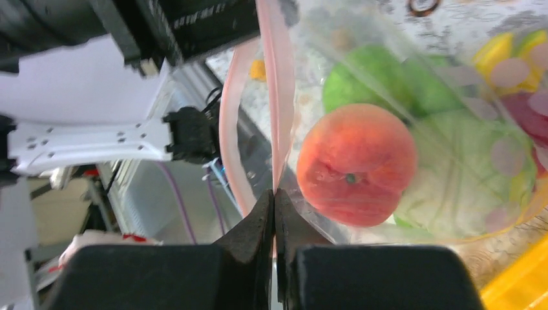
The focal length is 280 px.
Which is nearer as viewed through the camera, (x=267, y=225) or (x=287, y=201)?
(x=267, y=225)

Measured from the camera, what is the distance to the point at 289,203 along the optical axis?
115 millimetres

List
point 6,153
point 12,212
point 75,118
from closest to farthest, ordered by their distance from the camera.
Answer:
point 6,153 < point 75,118 < point 12,212

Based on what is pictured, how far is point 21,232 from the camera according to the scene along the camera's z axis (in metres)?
1.064

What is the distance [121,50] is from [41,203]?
2.298m

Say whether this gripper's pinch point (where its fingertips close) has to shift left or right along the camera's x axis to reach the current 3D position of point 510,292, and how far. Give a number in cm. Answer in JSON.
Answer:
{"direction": "right", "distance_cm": 24.5}

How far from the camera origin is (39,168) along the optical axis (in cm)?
37.2

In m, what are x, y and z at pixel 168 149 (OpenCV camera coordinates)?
(-0.166, -0.013, 0.428)

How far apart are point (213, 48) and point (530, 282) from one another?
370 millimetres

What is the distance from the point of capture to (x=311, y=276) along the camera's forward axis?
32mm

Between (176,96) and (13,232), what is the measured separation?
92.9 centimetres

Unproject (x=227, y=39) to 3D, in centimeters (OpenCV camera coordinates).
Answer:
(-3.1, -7.4, 17.4)

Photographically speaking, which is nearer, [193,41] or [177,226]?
[193,41]

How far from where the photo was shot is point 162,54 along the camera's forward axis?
0.160m

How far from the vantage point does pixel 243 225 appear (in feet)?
0.301

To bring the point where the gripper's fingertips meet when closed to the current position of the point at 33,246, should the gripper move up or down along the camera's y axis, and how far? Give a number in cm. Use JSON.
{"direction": "down", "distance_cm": 32.3}

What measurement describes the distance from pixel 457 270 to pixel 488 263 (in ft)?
1.202

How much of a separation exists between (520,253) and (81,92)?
2.681 feet

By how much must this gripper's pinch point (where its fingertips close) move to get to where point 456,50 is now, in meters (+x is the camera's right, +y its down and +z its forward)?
(0.215, -0.147, 0.180)

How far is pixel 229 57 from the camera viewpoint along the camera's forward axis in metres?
0.577

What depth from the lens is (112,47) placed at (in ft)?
1.946

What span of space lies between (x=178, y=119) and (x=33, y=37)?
0.958 feet

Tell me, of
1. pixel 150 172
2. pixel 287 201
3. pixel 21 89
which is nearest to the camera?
pixel 287 201

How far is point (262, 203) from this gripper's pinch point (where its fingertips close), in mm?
36

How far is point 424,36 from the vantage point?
0.350 m

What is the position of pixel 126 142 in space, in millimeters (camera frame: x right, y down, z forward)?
(-221, -23, 411)

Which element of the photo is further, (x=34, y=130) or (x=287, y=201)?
(x=34, y=130)
